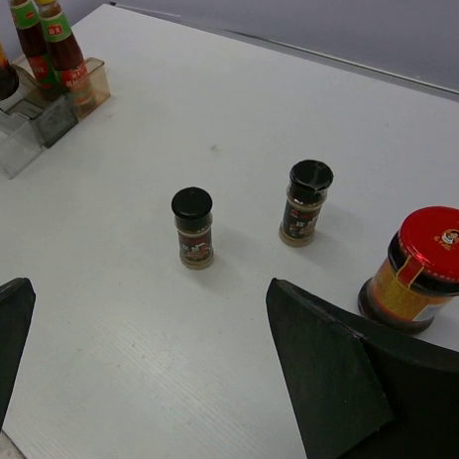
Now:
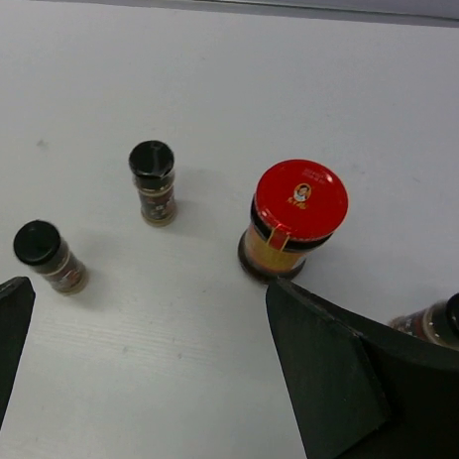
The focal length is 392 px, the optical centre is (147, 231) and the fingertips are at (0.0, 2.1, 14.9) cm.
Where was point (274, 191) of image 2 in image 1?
[421, 227]
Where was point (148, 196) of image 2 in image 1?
[294, 208]
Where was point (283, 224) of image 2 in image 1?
[422, 255]
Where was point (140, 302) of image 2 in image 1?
[248, 300]
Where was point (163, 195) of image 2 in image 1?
[308, 212]
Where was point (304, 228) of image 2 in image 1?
[443, 266]
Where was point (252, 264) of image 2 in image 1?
[371, 304]
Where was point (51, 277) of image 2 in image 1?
[186, 239]
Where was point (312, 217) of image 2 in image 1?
[455, 259]
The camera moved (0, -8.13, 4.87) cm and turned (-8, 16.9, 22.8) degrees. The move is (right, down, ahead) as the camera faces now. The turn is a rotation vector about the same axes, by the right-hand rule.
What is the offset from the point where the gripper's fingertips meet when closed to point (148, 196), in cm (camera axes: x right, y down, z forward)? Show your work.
Match in image 1: (294, 208)
Lens distortion: small
With the camera's turn undone = (294, 208) rotated by (8, -16.9, -22.8) degrees = (147, 125)
Parallax in y = 125 - 196 = -71 px
Pixels from centre = 125 - 231 = -106 px
Depth = (focal length * move down - pixels from centre * move ahead) / parallax = (392 * (-8.13) - (-106) * 4.87) / (-71) = (-3186.96 - (-516.22)) / (-71) = -2670.74 / (-71) = 37.6 cm
Right of the camera = (x - centre x) * depth / focal length = (148 - 147) * 37.6 / 392 = 0.1 cm
Down from the camera = (y - centre y) * depth / focal length = (196 - 231) * 37.6 / 392 = -3.4 cm
Offset = (right, down, depth) - fingertips = (0.1, -3.4, 37.6) - (0.0, 2.1, 14.9) = (0.1, -5.5, 22.7) cm
Between the fingers? no
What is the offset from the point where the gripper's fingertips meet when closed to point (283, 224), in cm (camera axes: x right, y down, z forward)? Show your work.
Match in image 1: (422, 255)
Lens distortion: small
With the camera's turn undone = (422, 255) rotated by (8, -16.9, -22.8) degrees = (261, 127)
Parallax in y = 127 - 224 = -97 px
Pixels from centre = 127 - 231 = -104 px
Depth = (focal length * move down - pixels from centre * move ahead) / parallax = (392 * (-8.13) - (-104) * 4.87) / (-97) = (-3186.96 - (-506.48)) / (-97) = -2680.48 / (-97) = 27.6 cm
Right of the camera = (x - centre x) * depth / focal length = (283 - 147) * 27.6 / 392 = 9.6 cm
Down from the camera = (y - centre y) * depth / focal length = (224 - 231) * 27.6 / 392 = -0.5 cm
Offset = (right, down, depth) - fingertips = (9.6, -0.5, 27.6) - (0.0, 2.1, 14.9) = (9.6, -2.6, 12.7) cm
Between the fingers? no
